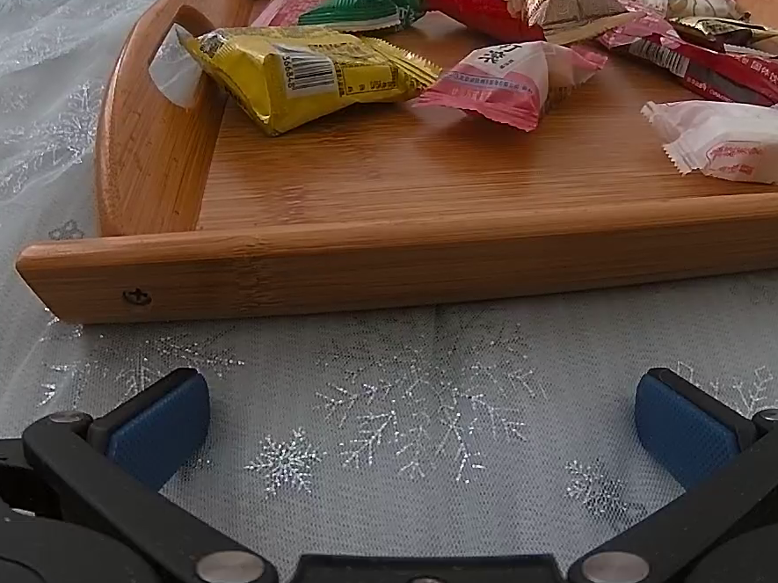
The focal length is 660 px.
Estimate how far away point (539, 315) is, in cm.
16.8
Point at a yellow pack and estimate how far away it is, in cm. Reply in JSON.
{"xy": [287, 76], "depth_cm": 21.6}
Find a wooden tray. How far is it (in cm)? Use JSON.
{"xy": [335, 246], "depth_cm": 15.3}
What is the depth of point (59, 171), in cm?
21.0
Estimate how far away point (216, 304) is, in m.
0.158
